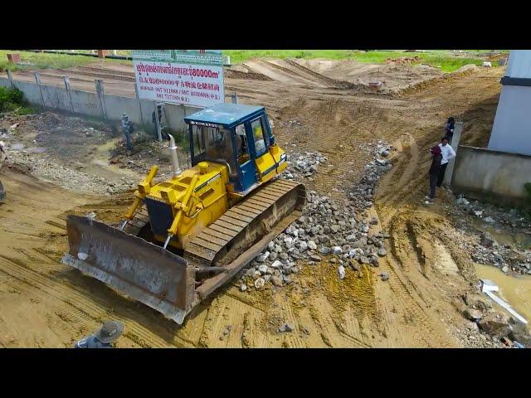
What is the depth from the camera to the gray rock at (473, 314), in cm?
632.4
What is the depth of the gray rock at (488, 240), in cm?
796.1
